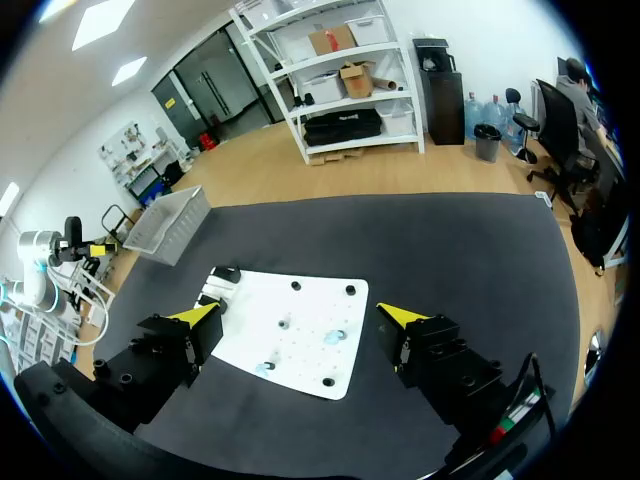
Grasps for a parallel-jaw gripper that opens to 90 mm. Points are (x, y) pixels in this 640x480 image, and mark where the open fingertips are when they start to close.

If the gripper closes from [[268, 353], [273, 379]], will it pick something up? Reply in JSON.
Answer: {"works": true}

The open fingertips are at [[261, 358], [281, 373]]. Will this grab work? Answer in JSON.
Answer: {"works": false, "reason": "slips"}

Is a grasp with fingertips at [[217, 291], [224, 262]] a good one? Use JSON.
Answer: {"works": true}

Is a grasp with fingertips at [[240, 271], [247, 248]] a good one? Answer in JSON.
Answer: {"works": false, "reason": "finger_hits_object"}

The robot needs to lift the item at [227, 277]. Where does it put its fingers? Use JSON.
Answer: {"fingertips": [[225, 291], [235, 263]]}

